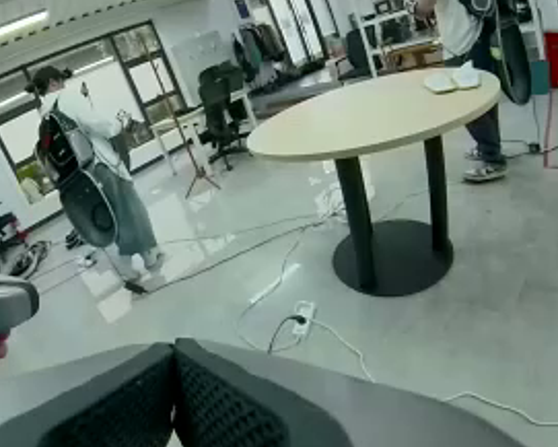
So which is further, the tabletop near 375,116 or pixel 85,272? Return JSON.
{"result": "pixel 85,272"}
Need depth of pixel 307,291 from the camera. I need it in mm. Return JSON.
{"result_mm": 1578}
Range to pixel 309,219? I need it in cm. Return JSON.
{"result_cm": 218.4}
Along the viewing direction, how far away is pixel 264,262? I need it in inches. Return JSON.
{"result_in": 74.4}
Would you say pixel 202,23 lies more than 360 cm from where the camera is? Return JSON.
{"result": true}
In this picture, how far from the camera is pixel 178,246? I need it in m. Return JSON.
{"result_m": 2.342}
